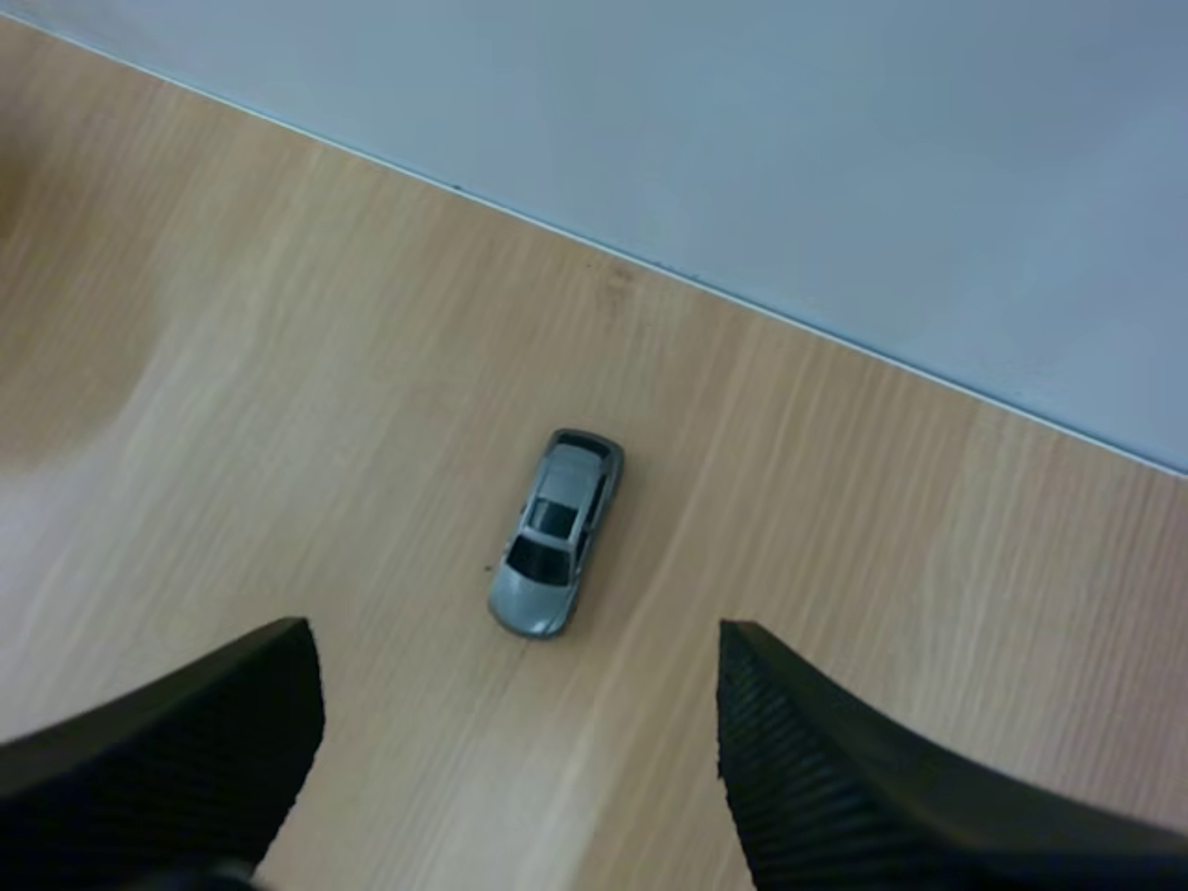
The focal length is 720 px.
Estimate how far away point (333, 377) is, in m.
0.26
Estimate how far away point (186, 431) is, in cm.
25.6
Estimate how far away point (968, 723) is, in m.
0.22
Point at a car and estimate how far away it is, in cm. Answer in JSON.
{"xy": [554, 559], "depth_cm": 21.8}
